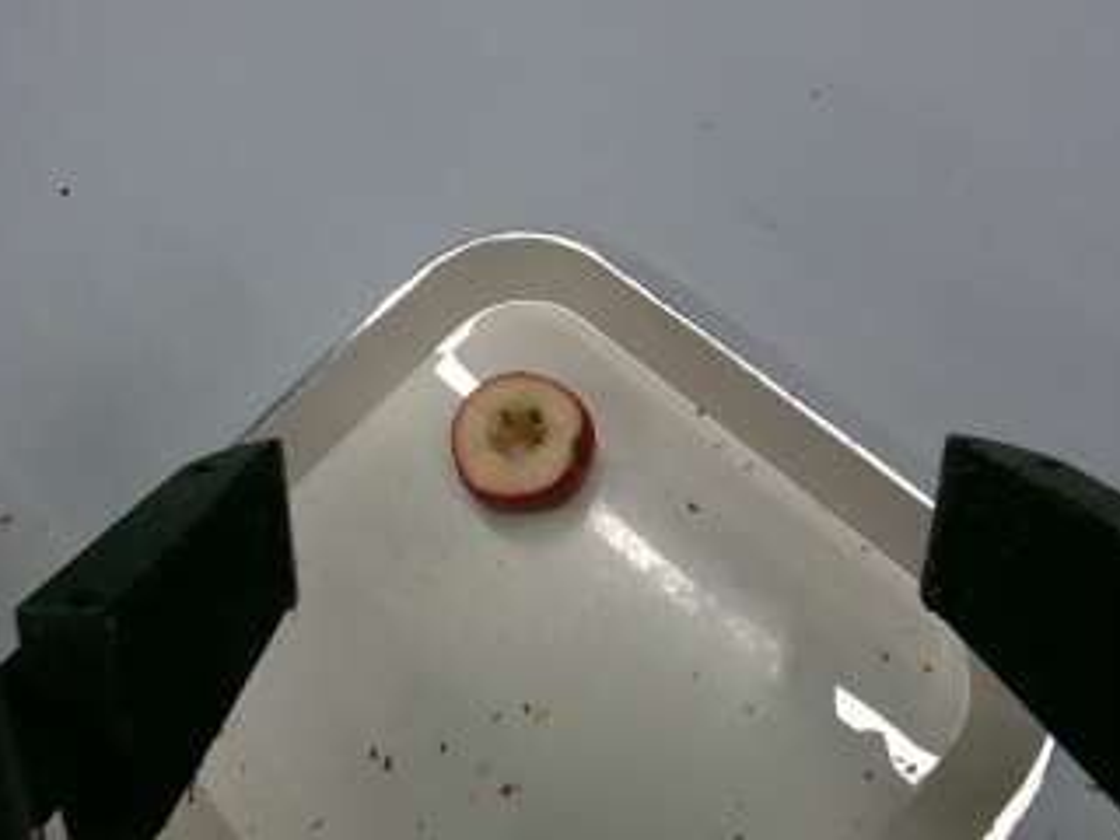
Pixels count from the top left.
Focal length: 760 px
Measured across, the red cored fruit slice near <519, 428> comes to 0.028m.
